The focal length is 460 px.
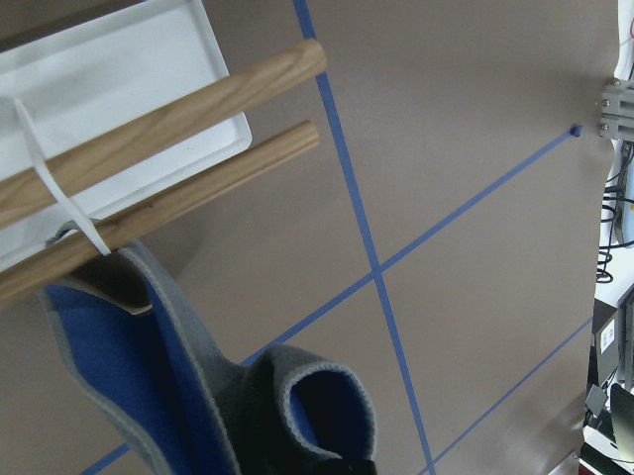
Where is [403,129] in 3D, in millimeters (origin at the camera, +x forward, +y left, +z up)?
(418, -78, 101)

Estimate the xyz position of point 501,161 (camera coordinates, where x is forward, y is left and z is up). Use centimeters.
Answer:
(51.4, -20.6, 8.8)

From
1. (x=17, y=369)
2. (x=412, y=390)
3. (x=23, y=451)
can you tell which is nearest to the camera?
(x=17, y=369)

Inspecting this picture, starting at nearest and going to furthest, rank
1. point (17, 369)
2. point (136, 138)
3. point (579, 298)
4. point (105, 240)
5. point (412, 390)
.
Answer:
point (136, 138), point (105, 240), point (17, 369), point (412, 390), point (579, 298)

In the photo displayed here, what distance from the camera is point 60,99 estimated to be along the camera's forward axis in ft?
0.871

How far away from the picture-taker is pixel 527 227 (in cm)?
59.3

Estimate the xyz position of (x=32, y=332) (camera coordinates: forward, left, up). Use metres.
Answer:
(0.306, 0.190, -0.062)

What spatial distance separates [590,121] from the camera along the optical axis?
1.907 feet

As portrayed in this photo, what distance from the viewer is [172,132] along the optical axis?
0.582 feet

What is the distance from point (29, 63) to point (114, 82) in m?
0.044

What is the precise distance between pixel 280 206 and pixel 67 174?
0.221 metres

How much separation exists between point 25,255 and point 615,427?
120.7 cm

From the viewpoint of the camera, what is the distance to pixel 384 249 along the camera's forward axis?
0.464 metres

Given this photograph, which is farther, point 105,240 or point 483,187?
point 483,187

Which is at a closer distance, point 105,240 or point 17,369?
point 105,240

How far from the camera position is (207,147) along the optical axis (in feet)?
1.063

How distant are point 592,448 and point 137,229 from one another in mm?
1258

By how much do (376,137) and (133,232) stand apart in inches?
9.93

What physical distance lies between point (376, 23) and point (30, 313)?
32.7cm

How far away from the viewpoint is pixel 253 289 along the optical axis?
39.3 cm

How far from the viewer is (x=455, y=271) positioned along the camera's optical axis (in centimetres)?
54.4

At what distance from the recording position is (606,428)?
3.915 feet
